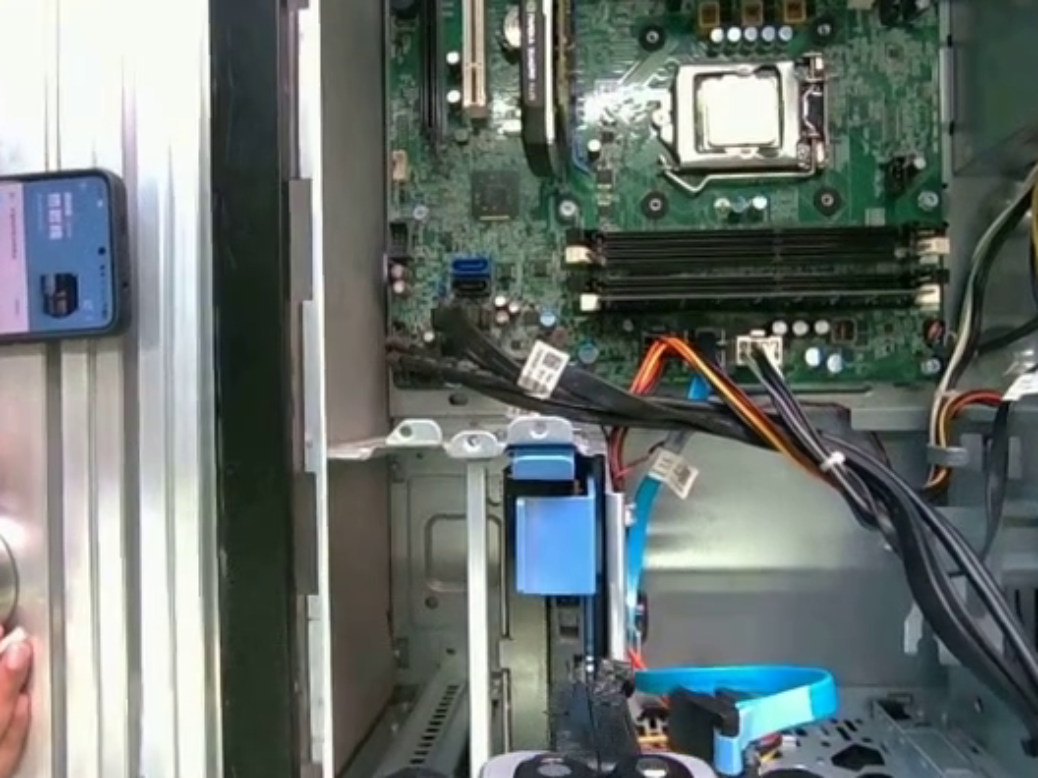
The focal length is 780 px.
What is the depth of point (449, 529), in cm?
36.7
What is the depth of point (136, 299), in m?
0.38
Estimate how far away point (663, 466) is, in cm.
31.0
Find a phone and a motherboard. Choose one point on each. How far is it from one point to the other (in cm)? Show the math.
Phone: at (22, 254), depth ≈ 36.9 cm
Motherboard: at (661, 130), depth ≈ 34.3 cm
Gap across the image ≈ 30.6 cm
Depth gap = 36.9 - 34.3 = 2.6 cm
Straight-line distance = √(gap across the image² + depth gap²) = √(30.6² + 2.6²) = 30.7 cm
